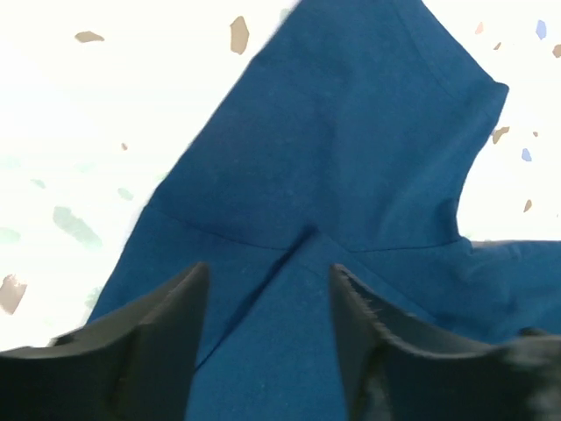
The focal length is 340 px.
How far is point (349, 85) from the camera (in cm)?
21.2
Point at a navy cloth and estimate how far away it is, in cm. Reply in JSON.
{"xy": [336, 155], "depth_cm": 21.8}
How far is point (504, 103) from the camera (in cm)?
25.0
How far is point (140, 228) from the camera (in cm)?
19.0
